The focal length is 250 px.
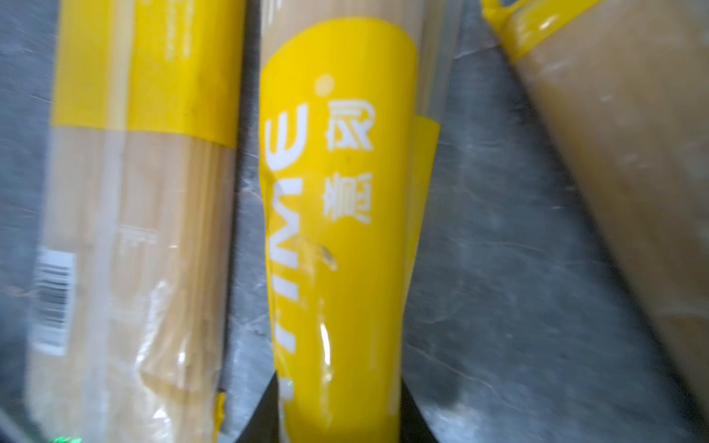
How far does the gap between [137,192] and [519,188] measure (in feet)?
0.47

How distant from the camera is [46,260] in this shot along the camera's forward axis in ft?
0.34

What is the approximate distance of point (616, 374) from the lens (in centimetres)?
8.6

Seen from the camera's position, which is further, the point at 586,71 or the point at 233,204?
the point at 233,204

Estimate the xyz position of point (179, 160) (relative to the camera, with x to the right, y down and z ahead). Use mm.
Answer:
(-60, -21, 94)

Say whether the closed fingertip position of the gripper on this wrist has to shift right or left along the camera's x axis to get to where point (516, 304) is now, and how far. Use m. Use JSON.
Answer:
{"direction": "right", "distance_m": 0.067}

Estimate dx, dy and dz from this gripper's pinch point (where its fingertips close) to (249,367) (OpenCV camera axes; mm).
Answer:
(-41, 14, 23)

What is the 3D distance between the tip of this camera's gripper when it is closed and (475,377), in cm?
5.4

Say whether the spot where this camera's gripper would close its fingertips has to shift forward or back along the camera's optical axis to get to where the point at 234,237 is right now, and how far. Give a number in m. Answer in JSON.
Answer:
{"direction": "forward", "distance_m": 0.024}

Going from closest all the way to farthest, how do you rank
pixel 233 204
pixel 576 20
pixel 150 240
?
pixel 576 20 < pixel 150 240 < pixel 233 204

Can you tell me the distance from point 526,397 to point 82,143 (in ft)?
0.64

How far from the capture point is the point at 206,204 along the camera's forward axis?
0.10 m

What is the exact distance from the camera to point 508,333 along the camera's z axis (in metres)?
0.09

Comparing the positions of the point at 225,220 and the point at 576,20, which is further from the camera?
the point at 225,220

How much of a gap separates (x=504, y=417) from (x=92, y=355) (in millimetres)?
162

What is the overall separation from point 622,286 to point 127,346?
0.596 ft

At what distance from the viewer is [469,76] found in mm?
95

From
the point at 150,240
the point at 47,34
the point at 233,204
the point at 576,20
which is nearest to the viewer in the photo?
the point at 576,20

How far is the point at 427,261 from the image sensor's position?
0.324ft

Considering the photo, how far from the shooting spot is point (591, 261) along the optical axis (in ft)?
0.29

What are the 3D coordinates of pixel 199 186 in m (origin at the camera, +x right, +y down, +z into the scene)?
(-0.054, -0.013, 0.097)

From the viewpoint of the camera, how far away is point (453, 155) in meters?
0.10

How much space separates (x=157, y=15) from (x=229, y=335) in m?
0.13

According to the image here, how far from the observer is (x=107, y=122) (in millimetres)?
98

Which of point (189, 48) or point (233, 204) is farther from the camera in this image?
point (233, 204)

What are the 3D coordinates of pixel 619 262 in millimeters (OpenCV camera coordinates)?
(91, 12, 81)

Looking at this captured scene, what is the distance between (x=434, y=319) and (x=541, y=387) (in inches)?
1.68
